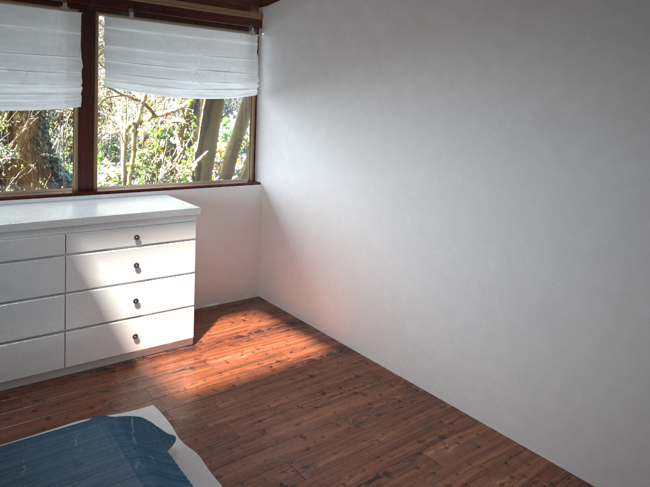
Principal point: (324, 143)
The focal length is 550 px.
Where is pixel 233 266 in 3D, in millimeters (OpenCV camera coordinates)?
(-710, 957, 4286)

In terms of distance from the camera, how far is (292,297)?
4.06 meters

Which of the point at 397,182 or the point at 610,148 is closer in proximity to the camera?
the point at 610,148

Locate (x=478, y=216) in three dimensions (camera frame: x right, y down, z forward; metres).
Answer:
(0.76, 0.36, 2.74)

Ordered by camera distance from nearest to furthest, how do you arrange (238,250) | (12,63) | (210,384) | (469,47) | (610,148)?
(610,148) < (469,47) < (210,384) < (12,63) < (238,250)

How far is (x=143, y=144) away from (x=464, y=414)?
8.74 feet

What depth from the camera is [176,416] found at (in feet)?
8.84

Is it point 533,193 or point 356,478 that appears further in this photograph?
point 533,193

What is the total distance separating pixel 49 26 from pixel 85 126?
2.20ft

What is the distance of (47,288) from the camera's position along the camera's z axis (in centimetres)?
294

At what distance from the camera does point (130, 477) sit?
1800 mm

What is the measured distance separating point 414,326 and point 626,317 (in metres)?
1.19

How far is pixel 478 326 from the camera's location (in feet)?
9.02

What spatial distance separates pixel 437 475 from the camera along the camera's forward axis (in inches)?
91.6

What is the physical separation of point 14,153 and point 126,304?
1190 millimetres

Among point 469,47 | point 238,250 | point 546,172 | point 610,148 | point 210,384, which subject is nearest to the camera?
point 610,148

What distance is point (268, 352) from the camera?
11.3ft

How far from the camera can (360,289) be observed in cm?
345

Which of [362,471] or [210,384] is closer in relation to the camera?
[362,471]

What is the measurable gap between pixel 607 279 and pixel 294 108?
239 cm

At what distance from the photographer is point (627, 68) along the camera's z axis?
2.17 m

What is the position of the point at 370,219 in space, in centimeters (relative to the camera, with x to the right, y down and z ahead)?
(28, 47, 338)

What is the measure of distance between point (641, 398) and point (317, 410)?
1.46 meters
